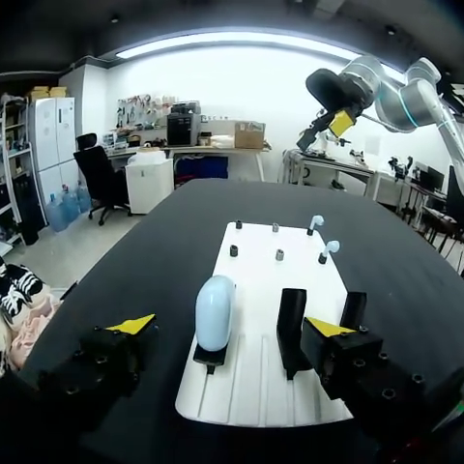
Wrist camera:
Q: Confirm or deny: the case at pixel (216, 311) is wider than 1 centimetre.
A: Yep
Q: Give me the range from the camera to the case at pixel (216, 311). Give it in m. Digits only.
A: 0.121
